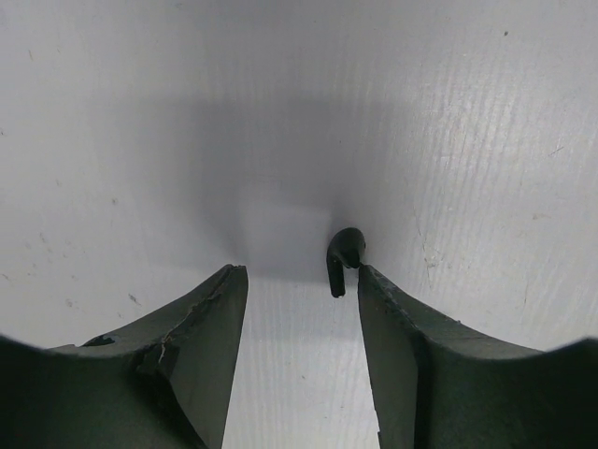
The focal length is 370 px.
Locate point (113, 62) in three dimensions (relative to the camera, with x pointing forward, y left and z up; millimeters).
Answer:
(131, 67, 60)

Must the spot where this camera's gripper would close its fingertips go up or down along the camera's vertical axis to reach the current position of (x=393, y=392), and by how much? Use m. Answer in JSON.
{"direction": "down", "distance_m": 0.022}

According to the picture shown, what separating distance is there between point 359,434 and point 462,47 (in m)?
0.181

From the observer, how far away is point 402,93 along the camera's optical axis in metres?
0.123

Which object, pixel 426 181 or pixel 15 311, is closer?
pixel 426 181

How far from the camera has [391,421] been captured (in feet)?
0.303

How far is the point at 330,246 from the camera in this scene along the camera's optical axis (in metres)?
0.147

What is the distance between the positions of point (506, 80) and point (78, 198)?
0.554 feet

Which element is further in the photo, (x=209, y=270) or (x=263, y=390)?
(x=263, y=390)

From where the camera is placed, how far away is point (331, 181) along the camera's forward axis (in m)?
0.138

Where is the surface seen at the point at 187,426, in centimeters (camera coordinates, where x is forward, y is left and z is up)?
(7.9, 2.4, -4.3)

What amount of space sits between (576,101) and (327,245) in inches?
3.82

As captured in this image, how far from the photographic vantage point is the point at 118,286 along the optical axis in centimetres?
17.0

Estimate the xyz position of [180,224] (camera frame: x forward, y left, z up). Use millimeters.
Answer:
(153, 50, 1)

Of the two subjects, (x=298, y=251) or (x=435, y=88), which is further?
(x=298, y=251)

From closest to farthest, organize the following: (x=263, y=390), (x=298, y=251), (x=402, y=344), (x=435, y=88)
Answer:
(x=402, y=344) → (x=435, y=88) → (x=298, y=251) → (x=263, y=390)

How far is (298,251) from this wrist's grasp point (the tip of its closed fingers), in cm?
0.9

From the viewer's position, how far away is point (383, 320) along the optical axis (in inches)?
3.92

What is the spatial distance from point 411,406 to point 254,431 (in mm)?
150

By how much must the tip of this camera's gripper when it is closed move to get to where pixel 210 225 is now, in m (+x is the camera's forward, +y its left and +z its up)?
(0.002, 0.037, 0.019)

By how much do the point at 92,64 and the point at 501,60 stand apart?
141mm

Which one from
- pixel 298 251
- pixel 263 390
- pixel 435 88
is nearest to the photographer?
pixel 435 88

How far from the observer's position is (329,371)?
174 millimetres

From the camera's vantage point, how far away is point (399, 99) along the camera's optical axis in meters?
0.124

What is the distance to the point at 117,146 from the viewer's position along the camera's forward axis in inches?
5.63

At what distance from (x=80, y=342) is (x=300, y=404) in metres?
0.117

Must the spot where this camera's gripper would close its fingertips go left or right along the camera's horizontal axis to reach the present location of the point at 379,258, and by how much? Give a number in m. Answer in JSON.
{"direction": "right", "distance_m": 0.032}
